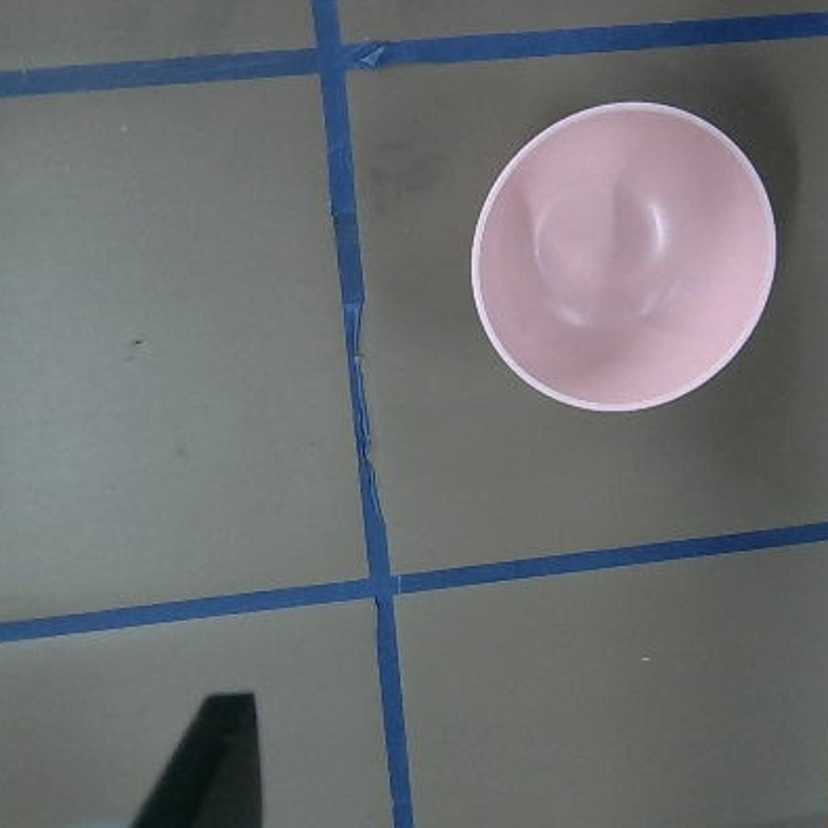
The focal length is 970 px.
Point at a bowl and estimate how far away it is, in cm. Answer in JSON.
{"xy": [623, 254], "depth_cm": 42.3}
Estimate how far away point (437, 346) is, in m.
0.428
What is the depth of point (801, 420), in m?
0.460
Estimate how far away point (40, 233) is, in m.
0.393
